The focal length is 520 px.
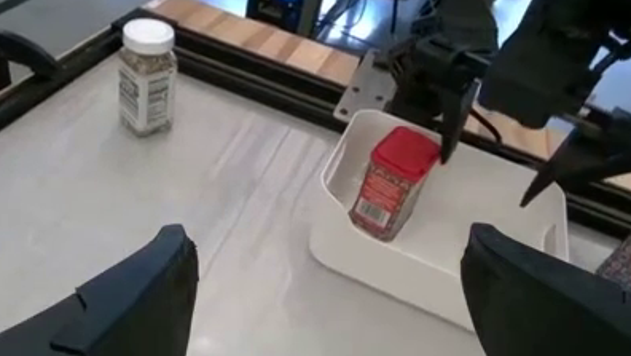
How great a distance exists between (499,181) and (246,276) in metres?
0.251

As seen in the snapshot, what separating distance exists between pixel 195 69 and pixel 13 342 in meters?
0.578

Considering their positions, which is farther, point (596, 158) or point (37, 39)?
point (37, 39)

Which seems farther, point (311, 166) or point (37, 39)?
point (37, 39)

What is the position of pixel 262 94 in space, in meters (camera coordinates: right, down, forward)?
(-0.063, -0.097, 0.598)

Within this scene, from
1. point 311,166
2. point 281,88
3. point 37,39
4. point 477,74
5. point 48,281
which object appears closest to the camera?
point 48,281

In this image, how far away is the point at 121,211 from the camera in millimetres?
436

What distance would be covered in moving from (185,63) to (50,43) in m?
1.731

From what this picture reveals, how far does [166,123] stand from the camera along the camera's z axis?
0.518 metres

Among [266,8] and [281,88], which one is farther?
[266,8]

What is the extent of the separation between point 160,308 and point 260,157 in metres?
0.452

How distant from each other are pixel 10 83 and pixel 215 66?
9.03 inches

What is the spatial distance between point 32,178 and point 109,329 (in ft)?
1.435

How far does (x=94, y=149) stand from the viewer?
0.483 m

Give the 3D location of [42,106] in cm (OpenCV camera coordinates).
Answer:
(-28.1, -7.4, 50.8)

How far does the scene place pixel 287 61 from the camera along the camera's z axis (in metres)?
0.667

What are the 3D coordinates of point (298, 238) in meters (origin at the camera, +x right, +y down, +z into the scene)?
(-0.016, 0.054, 0.463)

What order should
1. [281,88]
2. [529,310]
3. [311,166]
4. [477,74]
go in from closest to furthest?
[529,310]
[477,74]
[311,166]
[281,88]

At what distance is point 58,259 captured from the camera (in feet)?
1.273

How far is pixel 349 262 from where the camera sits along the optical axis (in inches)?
16.82

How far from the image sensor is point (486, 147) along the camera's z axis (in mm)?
609

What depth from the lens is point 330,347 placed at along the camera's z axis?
1.287 feet

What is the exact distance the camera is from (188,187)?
475 millimetres
